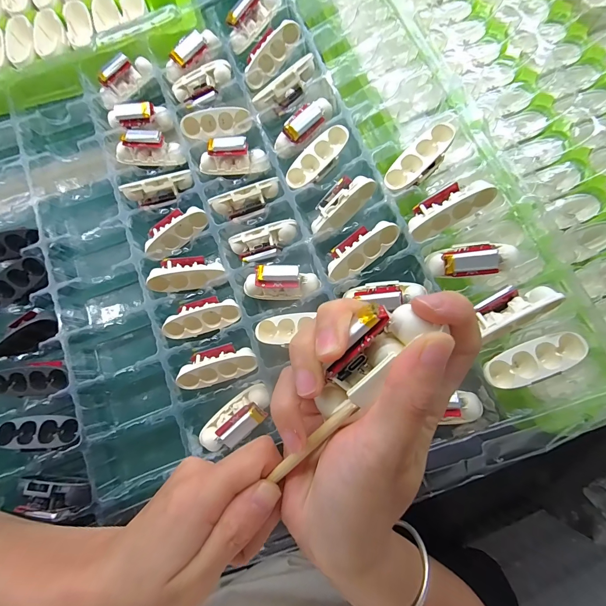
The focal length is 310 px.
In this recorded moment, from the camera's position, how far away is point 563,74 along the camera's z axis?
31.3cm

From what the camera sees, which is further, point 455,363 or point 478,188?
point 478,188

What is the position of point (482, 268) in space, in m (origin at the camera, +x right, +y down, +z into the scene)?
(0.127, -0.025, 0.221)

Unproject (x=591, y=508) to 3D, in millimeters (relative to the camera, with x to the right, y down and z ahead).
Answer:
(674, 481, 730)

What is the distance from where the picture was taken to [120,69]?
1.014 ft

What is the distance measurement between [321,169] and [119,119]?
20.6 centimetres

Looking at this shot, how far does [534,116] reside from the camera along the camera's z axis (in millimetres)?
300

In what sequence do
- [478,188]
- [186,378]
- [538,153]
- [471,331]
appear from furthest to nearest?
[538,153] → [186,378] → [478,188] → [471,331]

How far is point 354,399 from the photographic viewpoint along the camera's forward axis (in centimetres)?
12.4

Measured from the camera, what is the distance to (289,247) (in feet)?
0.855

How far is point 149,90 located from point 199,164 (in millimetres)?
108

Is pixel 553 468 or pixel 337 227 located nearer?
pixel 337 227

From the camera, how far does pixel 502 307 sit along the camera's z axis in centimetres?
22.3

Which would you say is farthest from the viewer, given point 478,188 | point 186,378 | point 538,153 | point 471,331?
point 538,153

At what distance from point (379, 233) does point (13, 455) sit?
1.094 ft

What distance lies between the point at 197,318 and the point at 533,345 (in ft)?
0.796

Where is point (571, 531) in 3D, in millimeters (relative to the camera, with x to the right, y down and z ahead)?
(591, 504, 688)

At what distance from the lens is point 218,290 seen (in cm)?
27.9

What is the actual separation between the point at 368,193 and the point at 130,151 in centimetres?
22.8

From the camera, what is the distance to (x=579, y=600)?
580 millimetres

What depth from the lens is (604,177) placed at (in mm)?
281

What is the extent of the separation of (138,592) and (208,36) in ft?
1.413

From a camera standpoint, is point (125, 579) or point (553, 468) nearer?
point (125, 579)
